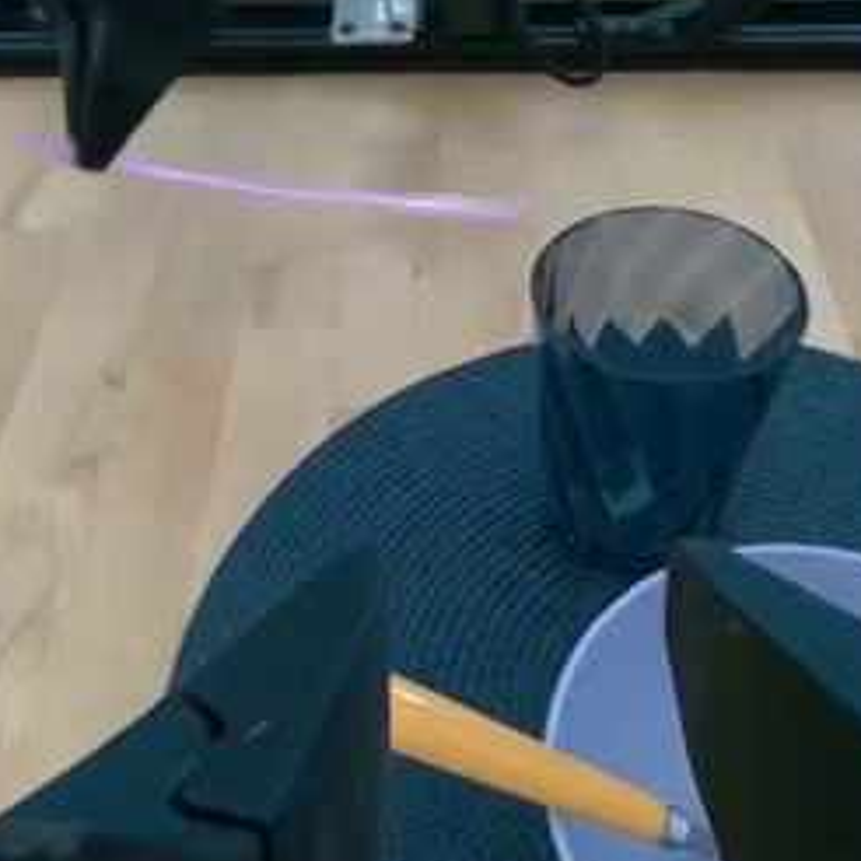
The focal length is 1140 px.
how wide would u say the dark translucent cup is 0.074m
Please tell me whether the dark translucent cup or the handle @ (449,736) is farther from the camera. The dark translucent cup
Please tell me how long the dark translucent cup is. 0.119m
